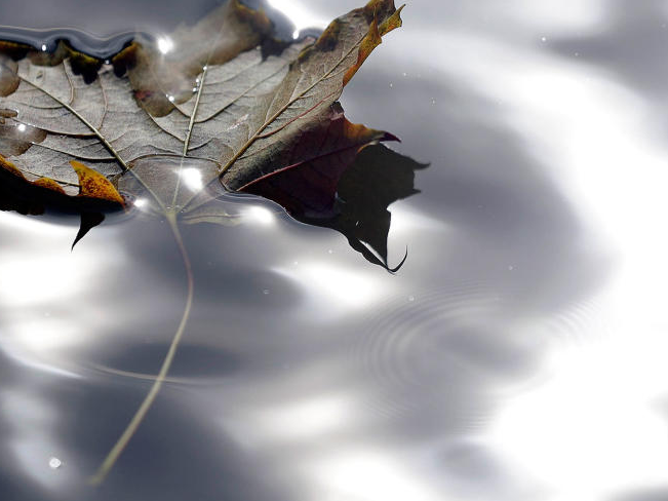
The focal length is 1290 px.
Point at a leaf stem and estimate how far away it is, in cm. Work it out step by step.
Pixel: (163, 365)
Endpoints: (95, 485), (175, 214)
Size in the image = √((175 − 95)² + (485 − 214)²) = 283 px
Real size ≈ 7.0 cm
Distance = focal length × real size ÷ size in the image = 1290 × 7.0 ÷ 283 = 31.9 cm
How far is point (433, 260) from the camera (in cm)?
35.6
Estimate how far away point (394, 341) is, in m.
0.340
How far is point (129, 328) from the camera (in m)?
0.337
